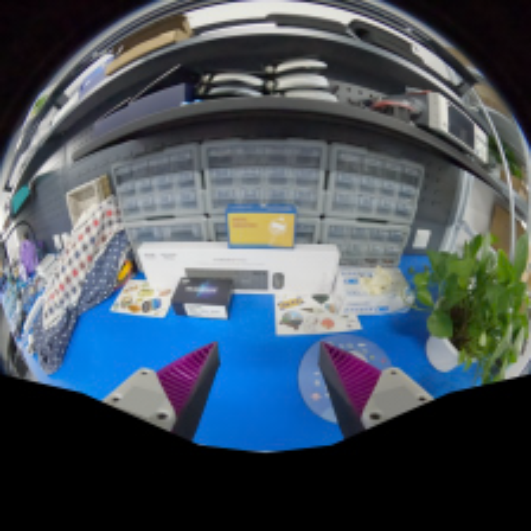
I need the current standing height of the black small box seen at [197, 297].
It's 5.3cm tall.

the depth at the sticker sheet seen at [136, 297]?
It's roughly 52.9cm from the lens.

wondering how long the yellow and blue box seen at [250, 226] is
It's 14.4cm long.

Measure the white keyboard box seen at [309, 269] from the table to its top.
Its top is 13.7cm up.

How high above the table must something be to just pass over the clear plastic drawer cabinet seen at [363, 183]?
It reaches 36.2cm.

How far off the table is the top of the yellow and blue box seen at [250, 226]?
Its top is 23.2cm up.

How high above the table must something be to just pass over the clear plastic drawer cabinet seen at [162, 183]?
Its top is 36.3cm up.

